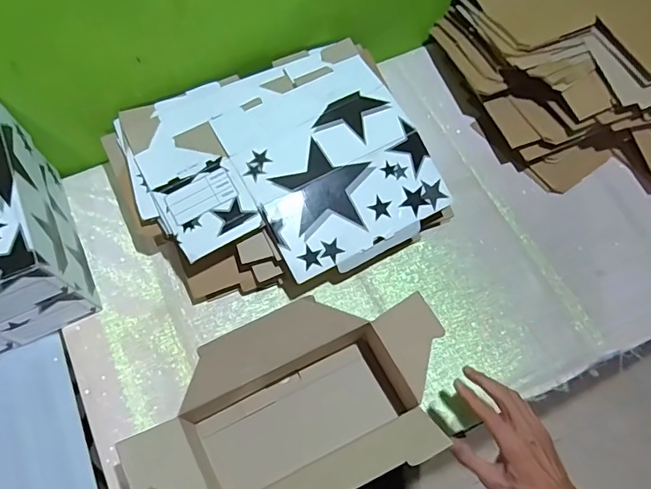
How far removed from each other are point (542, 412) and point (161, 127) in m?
1.39

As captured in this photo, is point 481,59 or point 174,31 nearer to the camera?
point 174,31

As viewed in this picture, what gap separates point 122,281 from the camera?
0.74 m

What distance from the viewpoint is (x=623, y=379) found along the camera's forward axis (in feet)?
4.93

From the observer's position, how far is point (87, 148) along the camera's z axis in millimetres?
791

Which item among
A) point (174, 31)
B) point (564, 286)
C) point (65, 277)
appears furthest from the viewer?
point (564, 286)

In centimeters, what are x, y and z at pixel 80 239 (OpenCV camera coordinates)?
(-38.1, -0.7, 74.6)

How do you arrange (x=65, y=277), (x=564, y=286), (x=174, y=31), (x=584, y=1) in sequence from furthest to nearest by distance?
(x=584, y=1)
(x=564, y=286)
(x=174, y=31)
(x=65, y=277)

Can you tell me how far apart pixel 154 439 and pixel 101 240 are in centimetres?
34.9

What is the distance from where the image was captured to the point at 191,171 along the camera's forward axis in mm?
695

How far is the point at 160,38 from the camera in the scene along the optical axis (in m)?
0.68

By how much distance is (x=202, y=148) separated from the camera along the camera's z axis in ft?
2.33

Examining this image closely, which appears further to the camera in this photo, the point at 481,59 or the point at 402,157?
the point at 481,59

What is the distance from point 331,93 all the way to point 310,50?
0.355 feet

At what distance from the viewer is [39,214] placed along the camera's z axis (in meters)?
0.61

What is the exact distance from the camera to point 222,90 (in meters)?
0.77

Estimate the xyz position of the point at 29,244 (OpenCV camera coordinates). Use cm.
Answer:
(-34.0, 0.1, 54.9)

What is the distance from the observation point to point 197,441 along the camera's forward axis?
2.090ft

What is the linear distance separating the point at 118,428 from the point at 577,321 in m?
0.69

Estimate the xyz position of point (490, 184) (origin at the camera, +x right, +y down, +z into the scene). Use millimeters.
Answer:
(272, -98, 831)

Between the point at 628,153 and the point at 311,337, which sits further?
the point at 628,153

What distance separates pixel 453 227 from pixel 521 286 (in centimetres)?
13.7

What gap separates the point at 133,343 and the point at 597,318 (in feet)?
2.27
